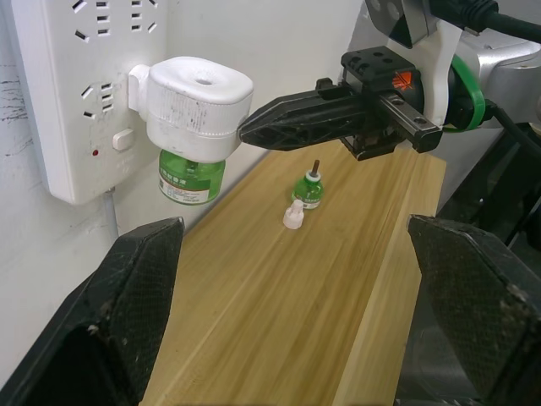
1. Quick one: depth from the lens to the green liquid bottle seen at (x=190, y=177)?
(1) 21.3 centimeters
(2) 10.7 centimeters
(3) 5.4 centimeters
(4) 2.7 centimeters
1
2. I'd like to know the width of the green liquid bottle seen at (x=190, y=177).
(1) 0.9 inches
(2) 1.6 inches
2
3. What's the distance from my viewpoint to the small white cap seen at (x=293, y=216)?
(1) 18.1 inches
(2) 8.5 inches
1
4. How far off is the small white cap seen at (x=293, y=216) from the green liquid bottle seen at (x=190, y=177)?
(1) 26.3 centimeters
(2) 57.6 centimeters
1
